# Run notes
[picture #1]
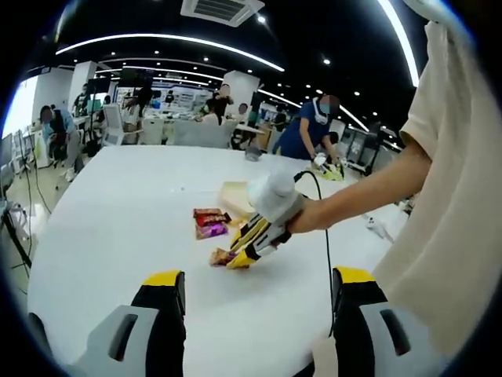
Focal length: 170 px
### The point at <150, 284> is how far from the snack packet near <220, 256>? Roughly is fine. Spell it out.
two hundred sixty-one millimetres

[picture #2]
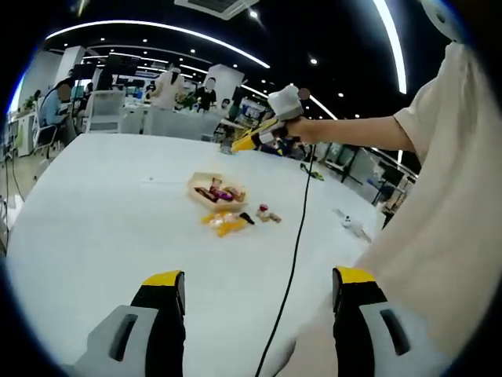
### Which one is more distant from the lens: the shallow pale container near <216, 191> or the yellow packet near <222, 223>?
the shallow pale container

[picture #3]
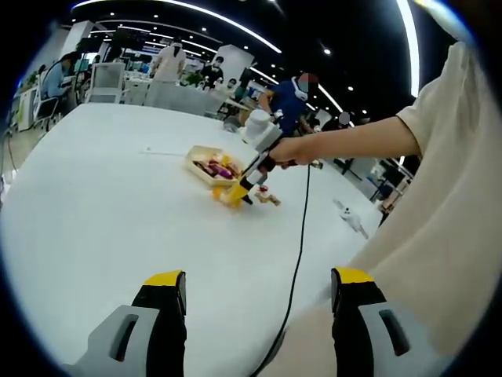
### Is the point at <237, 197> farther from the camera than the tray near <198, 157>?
no

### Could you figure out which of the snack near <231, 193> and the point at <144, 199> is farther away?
the snack near <231, 193>

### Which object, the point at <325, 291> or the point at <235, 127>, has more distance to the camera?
the point at <235, 127>

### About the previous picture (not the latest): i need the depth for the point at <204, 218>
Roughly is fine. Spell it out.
four hundred twelve millimetres

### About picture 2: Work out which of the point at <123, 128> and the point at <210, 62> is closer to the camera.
the point at <123, 128>

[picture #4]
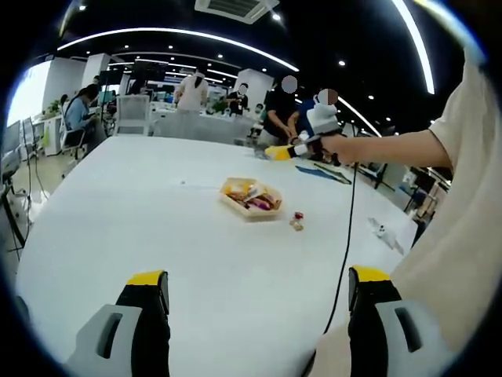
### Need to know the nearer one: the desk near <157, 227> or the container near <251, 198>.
the desk

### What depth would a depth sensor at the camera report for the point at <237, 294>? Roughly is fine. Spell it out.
two hundred fifty millimetres

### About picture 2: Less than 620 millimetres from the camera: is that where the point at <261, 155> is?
no

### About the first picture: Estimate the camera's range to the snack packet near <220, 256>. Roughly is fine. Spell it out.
three hundred twenty-one millimetres

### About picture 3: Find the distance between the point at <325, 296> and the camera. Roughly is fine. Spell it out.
two hundred ninety-four millimetres

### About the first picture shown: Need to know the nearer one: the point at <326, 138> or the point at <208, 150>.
the point at <208, 150>

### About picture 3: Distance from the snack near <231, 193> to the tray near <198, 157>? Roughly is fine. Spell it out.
two hundred twenty-two millimetres

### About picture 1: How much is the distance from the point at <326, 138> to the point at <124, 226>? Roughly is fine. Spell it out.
one thousand seven hundred seventy-four millimetres

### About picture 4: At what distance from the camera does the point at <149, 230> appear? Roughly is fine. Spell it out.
three hundred three millimetres

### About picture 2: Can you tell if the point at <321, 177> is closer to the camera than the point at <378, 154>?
yes

